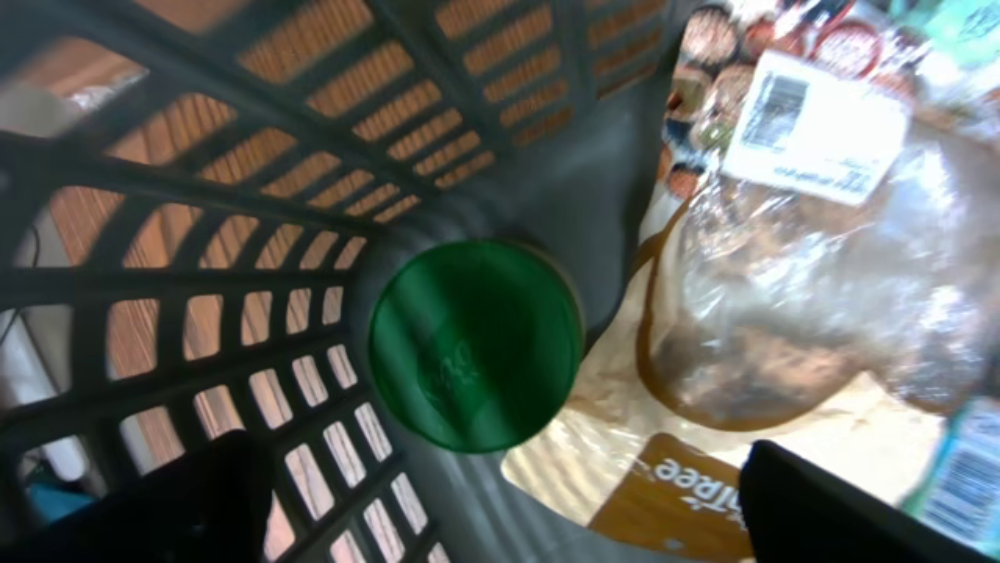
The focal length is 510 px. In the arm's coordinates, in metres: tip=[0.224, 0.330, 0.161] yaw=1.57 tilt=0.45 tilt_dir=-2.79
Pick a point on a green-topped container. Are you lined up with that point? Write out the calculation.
Green-topped container: pixel (477, 322)
Going straight down, the gripper lands at: (529, 389)
Offset right in the image ≈ -0.016 m
Offset up in the image ≈ 0.019 m
Image right, in the arm's axes = (cos(yaw), sin(yaw)) = (cos(1.57), sin(1.57)) = (0.001, 1.000)
Image up, in the arm's axes = (-sin(yaw), cos(yaw)) = (-1.000, 0.001)
Move = offset right * image right + offset up * image up = -0.016 * (0.001, 1.000) + 0.019 * (-1.000, 0.001) = (-0.019, -0.016) m
Goal = tip + move = (0.224, 0.330) + (-0.019, -0.016) = (0.205, 0.314) m
Length of the move = sqrt((-0.019)^2 + (-0.016)^2) = 0.025 m
Lined up (within 0.02 m)? 0.025 >= 0.02, so no
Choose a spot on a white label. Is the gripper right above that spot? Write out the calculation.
White label: pixel (821, 127)
Going straight down, the gripper lands at: (529, 389)
Offset right in the image ≈ 0.092 m
Offset up in the image ≈ 0.084 m
Image right, in the arm's axes = (cos(yaw), sin(yaw)) = (cos(1.57), sin(1.57)) = (0.001, 1.000)
Image up, in the arm's axes = (-sin(yaw), cos(yaw)) = (-1.000, 0.001)
Move = offset right * image right + offset up * image up = 0.092 * (0.001, 1.000) + 0.084 * (-1.000, 0.001) = (-0.084, 0.092) m
Goal = tip + move = (0.224, 0.330) + (-0.084, 0.092) = (0.140, 0.422) m
Length of the move = sqrt((-0.084)^2 + 0.092^2) = 0.125 m
Lined up (within 0.02 m)? 0.125 >= 0.02, so no
